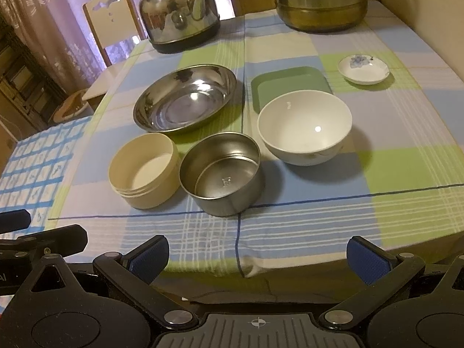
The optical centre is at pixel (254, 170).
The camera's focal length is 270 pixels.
Input: Write the position of the steel kettle relative to the camera as x, y, z, in cm, using the axes x right, y down, z forward.
Output: (-20.6, -40.5, 62.6)
